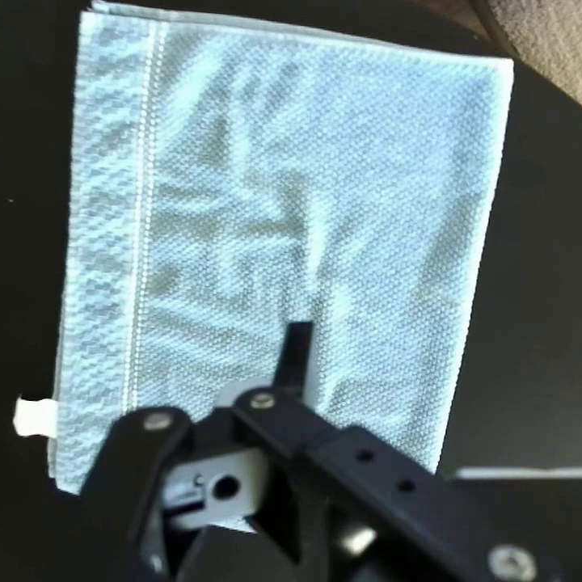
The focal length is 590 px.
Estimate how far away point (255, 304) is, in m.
0.489
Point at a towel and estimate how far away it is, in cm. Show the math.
Pixel: (288, 146)
Endpoints: (68, 245), (475, 278)
Size in pixels = √((475 - 68)² + (278 - 245)²) = 408 px
Real size ≈ 33.5 cm
Distance from the camera = focal length × real size / size in pixels = 590 × 33.5 / 408 = 48.4 cm
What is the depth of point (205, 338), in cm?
49.8
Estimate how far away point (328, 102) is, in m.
0.457
